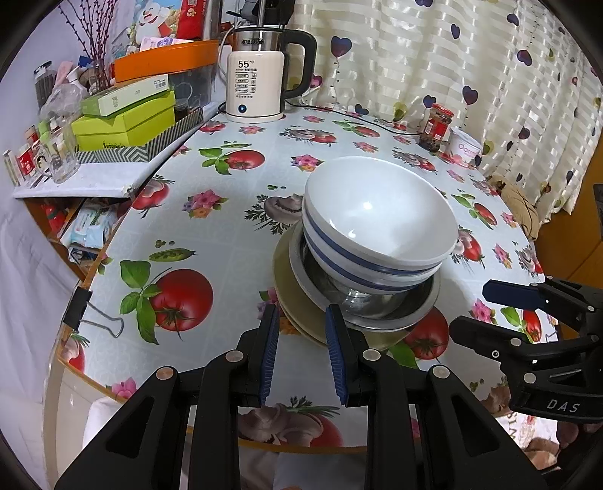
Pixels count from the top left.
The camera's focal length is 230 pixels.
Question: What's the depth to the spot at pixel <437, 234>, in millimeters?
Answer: 146 millimeters

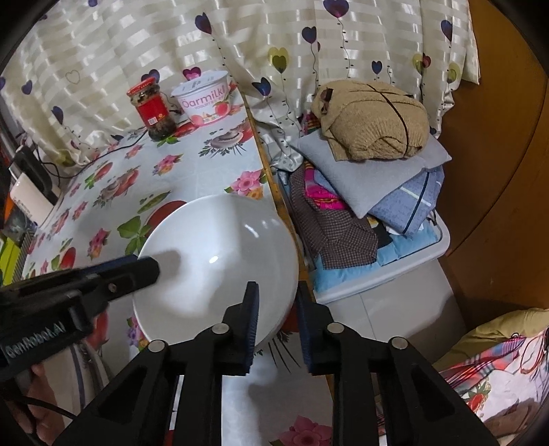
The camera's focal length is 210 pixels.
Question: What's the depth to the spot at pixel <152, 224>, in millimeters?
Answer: 230 millimeters

